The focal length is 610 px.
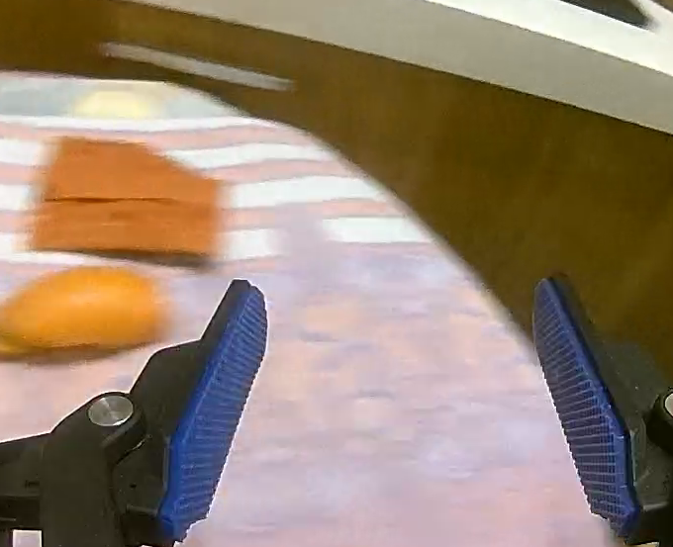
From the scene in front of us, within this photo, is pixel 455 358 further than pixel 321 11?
No

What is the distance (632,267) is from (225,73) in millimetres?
437

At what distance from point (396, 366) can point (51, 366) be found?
0.17m

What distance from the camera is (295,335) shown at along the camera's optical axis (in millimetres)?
305

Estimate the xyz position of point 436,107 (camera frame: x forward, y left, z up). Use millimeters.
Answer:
(444, -76, 125)

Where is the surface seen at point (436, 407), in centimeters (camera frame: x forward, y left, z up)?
(29.5, -4.8, -6.7)

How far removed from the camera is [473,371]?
31.7cm

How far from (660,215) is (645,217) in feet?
0.05

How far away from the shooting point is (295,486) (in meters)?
0.26

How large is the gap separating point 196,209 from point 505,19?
0.24 m

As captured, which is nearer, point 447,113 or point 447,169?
point 447,113

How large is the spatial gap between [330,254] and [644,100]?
10.84 inches

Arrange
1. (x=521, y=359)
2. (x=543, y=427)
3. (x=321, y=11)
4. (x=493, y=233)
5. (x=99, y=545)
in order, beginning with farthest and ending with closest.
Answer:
(x=493, y=233) > (x=321, y=11) > (x=521, y=359) > (x=543, y=427) > (x=99, y=545)

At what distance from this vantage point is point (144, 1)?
0.38 m

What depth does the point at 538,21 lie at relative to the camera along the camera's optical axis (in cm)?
39.2

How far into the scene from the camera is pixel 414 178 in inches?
19.56

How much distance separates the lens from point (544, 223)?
0.53 meters

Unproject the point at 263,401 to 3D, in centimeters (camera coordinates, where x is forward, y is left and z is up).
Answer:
(28.1, 3.4, -6.1)

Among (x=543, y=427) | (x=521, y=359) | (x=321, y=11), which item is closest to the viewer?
(x=543, y=427)

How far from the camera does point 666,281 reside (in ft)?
1.93

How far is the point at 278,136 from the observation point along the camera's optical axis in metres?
0.39

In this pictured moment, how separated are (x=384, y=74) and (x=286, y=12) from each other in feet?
0.29

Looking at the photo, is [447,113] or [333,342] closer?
[333,342]
